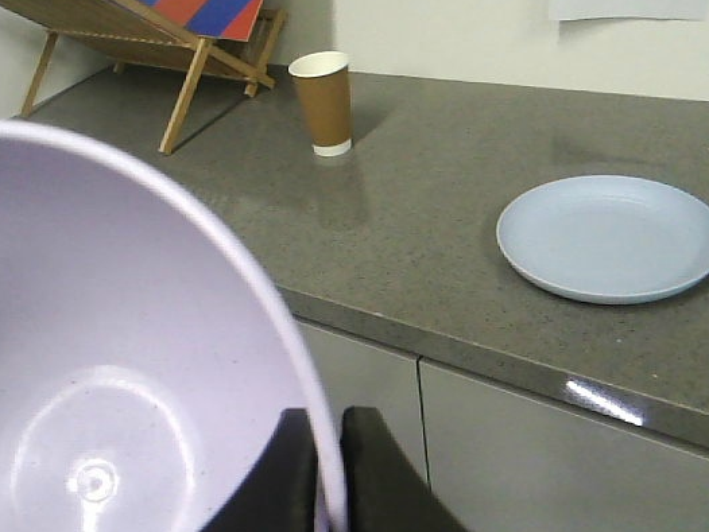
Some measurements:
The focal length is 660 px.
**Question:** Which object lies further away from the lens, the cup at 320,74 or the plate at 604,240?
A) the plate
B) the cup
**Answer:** B) the cup

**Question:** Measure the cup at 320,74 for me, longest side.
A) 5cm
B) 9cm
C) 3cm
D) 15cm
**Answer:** D) 15cm

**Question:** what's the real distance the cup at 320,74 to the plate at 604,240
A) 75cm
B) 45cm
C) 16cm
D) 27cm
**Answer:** B) 45cm

